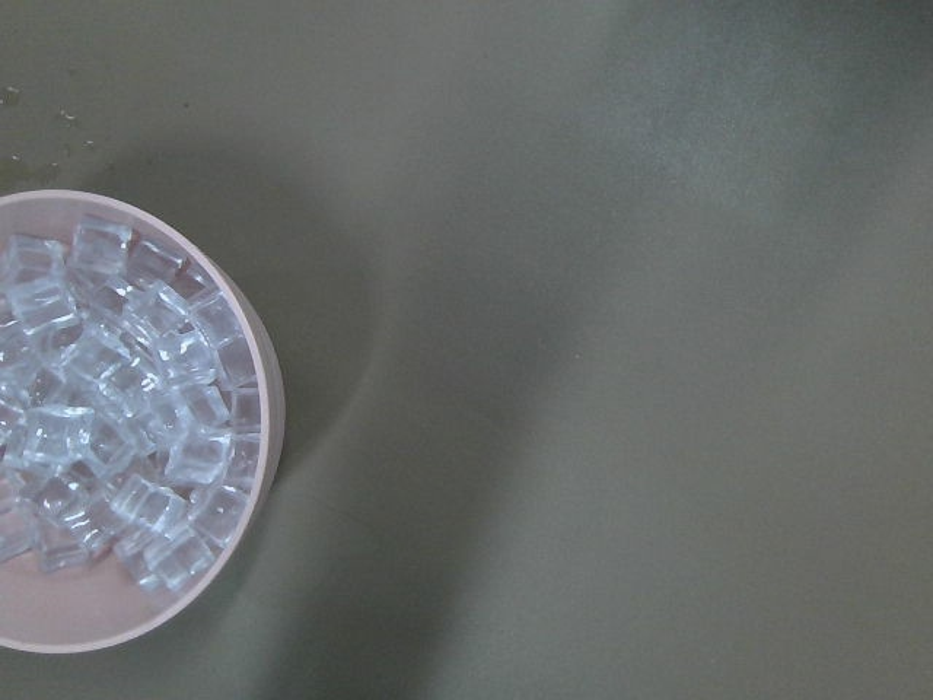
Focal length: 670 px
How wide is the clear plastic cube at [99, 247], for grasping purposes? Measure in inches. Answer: I'd say 1.0 in.
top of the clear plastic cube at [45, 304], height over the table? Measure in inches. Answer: Its top is 2.6 in up.
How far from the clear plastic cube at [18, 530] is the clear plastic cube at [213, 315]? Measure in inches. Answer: About 6.0 in apart.
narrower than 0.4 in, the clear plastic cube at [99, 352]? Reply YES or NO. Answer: NO.
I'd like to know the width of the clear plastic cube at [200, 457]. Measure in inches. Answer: My estimate is 1.1 in.
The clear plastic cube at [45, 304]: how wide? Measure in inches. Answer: The clear plastic cube at [45, 304]: about 1.1 in.
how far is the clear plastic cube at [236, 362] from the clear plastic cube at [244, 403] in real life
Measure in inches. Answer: 0.9 in or so.
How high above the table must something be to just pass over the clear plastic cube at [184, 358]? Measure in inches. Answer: Its top is 2.5 in up.
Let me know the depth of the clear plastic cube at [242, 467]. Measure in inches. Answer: I'd say 12.7 in.
